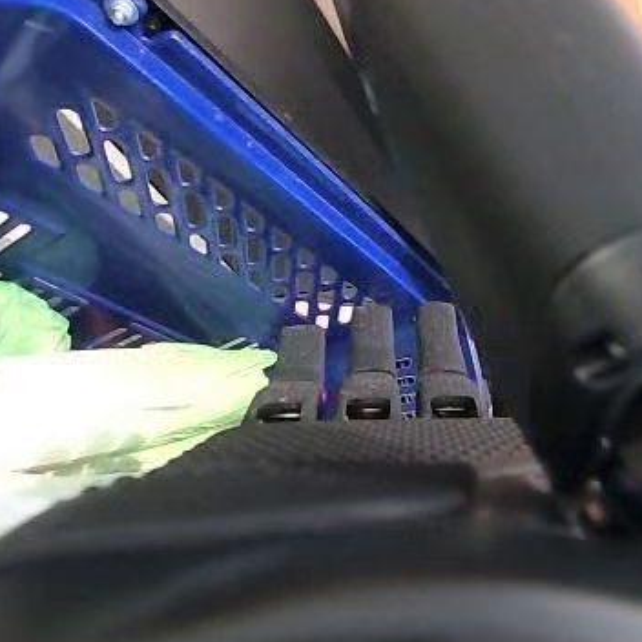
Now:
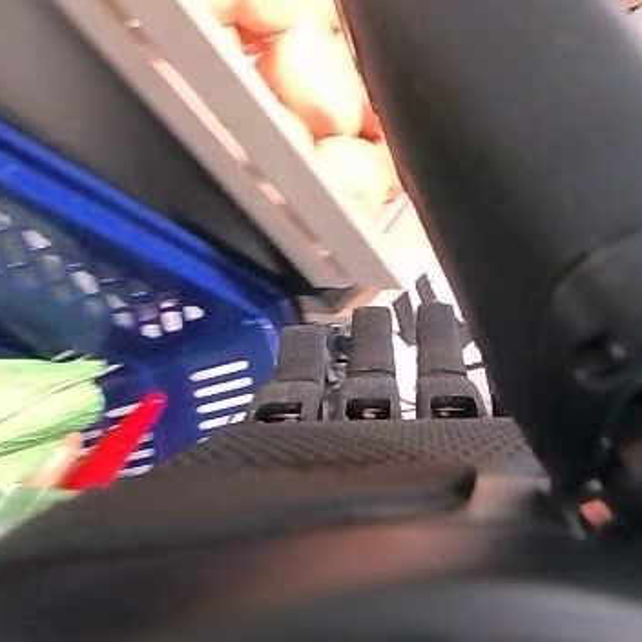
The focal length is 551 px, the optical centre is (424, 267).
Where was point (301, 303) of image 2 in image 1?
hidden
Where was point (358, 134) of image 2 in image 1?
hidden
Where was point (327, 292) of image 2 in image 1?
hidden
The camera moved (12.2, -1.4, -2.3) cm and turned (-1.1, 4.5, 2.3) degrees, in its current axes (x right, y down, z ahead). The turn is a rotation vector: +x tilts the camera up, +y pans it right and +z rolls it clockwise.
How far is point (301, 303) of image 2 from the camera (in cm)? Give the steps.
Match in image 1: hidden, so can't triangulate
Depth ~ 52.0 cm
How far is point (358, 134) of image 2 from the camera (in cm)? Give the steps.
Match in image 1: hidden, so can't triangulate
Depth ~ 42.4 cm
